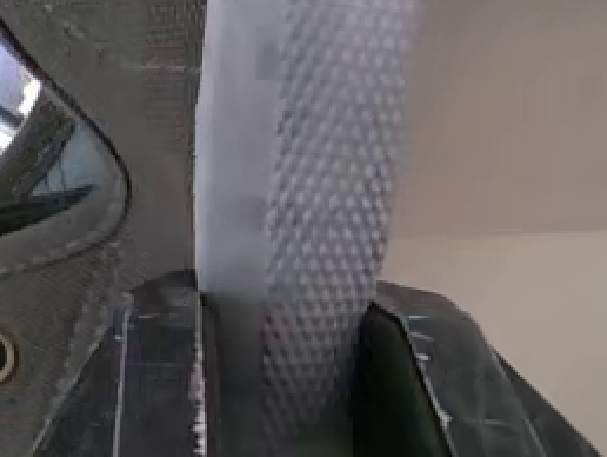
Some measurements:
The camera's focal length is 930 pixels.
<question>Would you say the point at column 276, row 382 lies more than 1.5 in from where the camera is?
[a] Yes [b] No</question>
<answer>[a] Yes</answer>
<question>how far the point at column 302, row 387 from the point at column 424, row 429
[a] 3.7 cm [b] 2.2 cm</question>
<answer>[b] 2.2 cm</answer>
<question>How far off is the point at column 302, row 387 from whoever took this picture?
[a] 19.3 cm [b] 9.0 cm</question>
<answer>[b] 9.0 cm</answer>
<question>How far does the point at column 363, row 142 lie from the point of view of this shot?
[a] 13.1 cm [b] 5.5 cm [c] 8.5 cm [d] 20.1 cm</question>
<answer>[c] 8.5 cm</answer>
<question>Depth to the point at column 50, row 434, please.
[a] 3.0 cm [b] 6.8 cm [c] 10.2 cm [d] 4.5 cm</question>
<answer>[b] 6.8 cm</answer>
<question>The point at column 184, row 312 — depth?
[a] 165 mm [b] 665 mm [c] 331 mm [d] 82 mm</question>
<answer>[d] 82 mm</answer>
